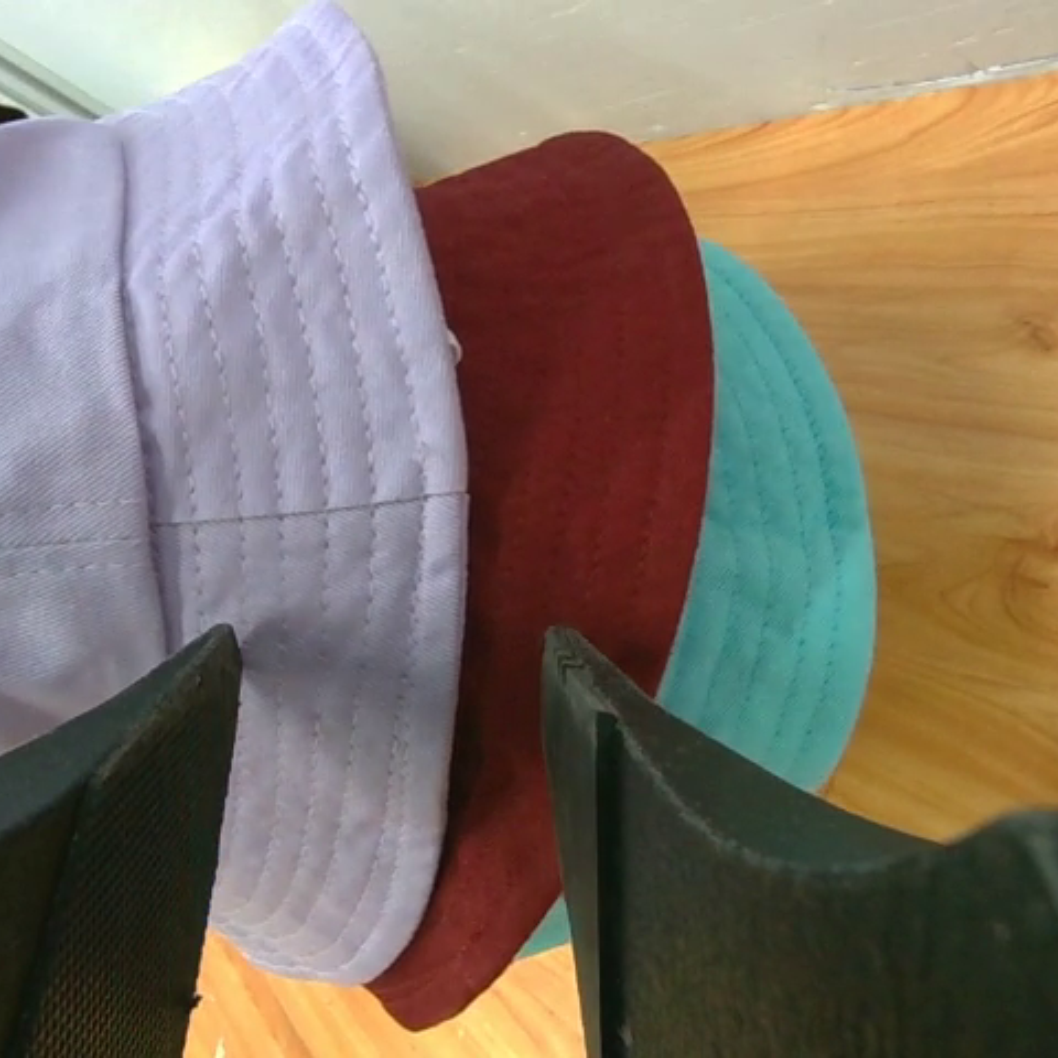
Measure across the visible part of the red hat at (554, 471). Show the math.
Actual span ~ 15.2 cm
Edges: (526, 940), (575, 134)
Span in pixels = sqrt((575 - 526)**2 + (940 - 134)**2) = 807 px
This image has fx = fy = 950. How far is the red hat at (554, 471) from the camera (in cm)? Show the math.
Depth = focal length * actual span / span in pixels = 950 * 15.2 / 807 = 17.9 cm
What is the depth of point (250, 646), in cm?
15.5
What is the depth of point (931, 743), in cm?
24.9
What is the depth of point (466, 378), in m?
0.16
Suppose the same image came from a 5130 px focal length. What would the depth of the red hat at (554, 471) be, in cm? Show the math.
Depth = focal length * actual span / span in pixels = 5130 * 15.2 / 807 = 96.6 cm
